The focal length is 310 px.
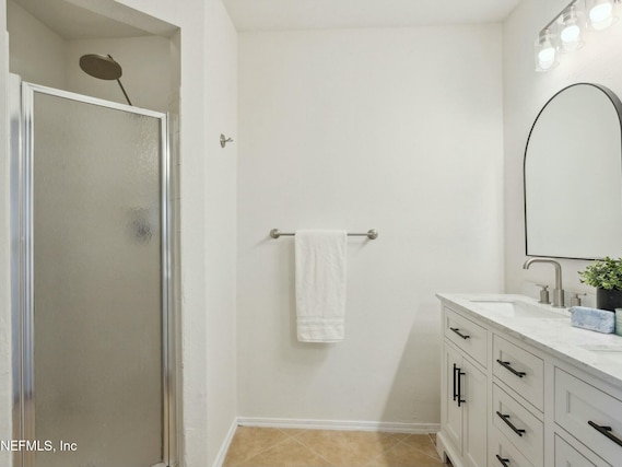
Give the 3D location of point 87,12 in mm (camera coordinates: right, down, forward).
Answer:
(-1106, -1093, 1515)

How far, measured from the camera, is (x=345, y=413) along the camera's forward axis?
1807 mm

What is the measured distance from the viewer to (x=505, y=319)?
1.06 meters

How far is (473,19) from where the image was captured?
1743 mm

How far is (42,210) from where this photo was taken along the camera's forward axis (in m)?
1.07

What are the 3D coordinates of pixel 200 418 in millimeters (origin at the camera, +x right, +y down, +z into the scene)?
(-477, 795, 1326)

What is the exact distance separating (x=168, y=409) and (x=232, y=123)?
4.79 ft

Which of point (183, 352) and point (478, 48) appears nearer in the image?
point (183, 352)

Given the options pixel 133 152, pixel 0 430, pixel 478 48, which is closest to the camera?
pixel 0 430

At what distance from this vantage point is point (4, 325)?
954 millimetres

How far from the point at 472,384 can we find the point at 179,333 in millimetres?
1233

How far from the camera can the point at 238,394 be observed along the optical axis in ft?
6.03

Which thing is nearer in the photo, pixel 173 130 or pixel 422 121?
pixel 173 130

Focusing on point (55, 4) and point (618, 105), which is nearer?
point (618, 105)

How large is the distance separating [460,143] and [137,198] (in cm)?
170

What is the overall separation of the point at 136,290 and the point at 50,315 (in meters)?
0.28

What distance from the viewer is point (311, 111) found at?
1.82m

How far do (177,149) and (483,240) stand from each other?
66.1 inches

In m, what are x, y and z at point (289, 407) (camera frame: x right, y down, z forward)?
(-0.13, 1.02, 1.82)

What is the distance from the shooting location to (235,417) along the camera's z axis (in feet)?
5.94

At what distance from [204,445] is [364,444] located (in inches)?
33.5

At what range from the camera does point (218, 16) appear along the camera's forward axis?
1.51m

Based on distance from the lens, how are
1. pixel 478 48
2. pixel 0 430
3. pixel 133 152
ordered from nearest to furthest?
pixel 0 430
pixel 133 152
pixel 478 48
